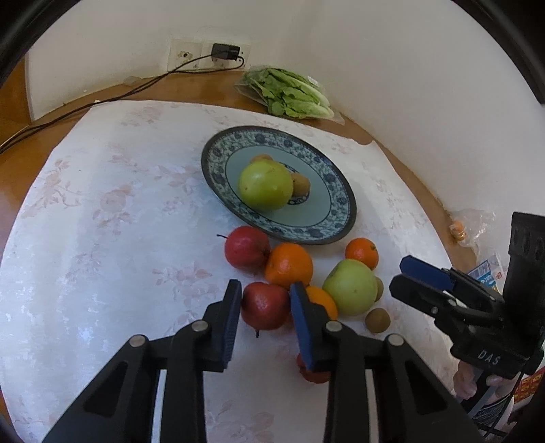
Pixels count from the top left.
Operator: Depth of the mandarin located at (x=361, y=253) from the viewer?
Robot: about 17.5 centimetres
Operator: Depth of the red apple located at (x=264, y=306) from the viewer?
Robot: about 11.6 centimetres
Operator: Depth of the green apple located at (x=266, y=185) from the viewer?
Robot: about 15.7 centimetres
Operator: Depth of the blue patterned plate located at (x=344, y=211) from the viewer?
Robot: about 22.0 centimetres
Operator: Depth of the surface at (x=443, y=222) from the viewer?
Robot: about 41.6 centimetres
